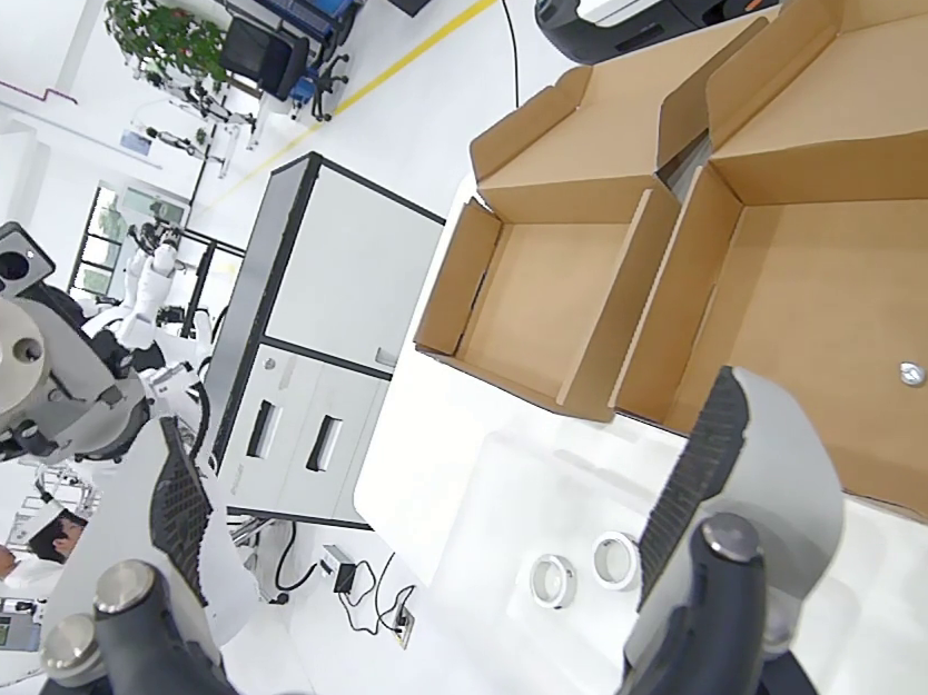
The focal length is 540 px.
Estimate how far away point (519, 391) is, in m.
0.556
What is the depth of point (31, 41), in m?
4.764
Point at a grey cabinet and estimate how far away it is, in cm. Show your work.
Location: (316, 357)
Edges: (271, 515), (355, 176)
Size in pixels = √((355 − 271)² + (515 − 176)²) = 349 px
Physical size ≈ 70.4 cm
Distance = focal length × physical size / size in pixels = 540 × 70.4 / 349 = 108.9 cm
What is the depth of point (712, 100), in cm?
40.5
